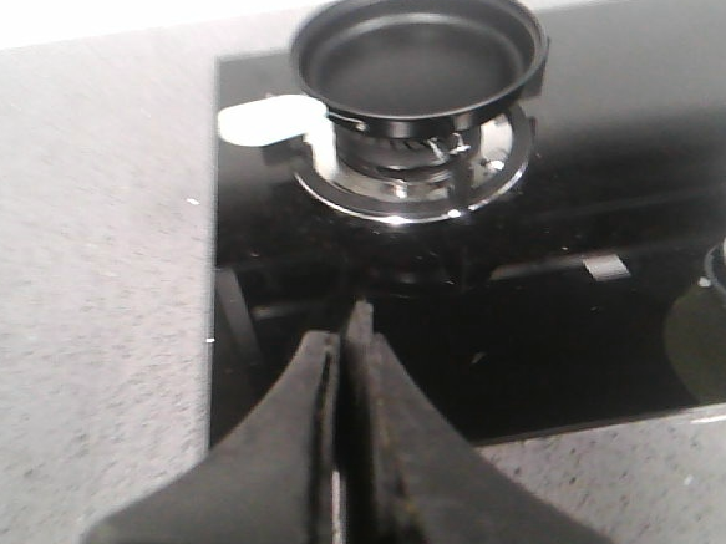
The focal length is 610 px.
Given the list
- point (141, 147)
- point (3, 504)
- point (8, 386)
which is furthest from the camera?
point (141, 147)

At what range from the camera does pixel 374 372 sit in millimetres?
97

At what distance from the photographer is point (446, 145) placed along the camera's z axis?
376 mm

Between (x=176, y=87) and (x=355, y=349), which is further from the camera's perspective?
(x=176, y=87)

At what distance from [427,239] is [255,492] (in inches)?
13.45

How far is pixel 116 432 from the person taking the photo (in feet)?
1.07

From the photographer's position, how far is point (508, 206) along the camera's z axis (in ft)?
1.35

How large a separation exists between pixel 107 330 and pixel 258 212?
12.5 centimetres

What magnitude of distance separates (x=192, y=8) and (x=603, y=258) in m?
0.50

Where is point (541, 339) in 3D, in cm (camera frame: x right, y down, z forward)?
(9.7, 3.7, 34.0)

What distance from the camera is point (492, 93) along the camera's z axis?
0.39 meters

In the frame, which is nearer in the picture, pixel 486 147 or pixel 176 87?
pixel 486 147

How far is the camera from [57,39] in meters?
0.64

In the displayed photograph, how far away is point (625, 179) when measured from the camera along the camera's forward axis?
0.42 m

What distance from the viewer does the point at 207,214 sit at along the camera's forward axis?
43.8 cm

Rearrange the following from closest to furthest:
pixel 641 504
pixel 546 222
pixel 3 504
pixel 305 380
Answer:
pixel 305 380
pixel 641 504
pixel 3 504
pixel 546 222

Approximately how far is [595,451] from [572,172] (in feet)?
0.67

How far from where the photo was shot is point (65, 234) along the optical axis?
1.429ft

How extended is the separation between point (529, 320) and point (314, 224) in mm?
155

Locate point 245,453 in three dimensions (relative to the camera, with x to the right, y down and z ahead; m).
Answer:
(-0.013, 0.021, 0.071)

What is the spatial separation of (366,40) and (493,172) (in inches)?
5.53

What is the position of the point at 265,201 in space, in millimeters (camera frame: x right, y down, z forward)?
(-70, -51, 436)
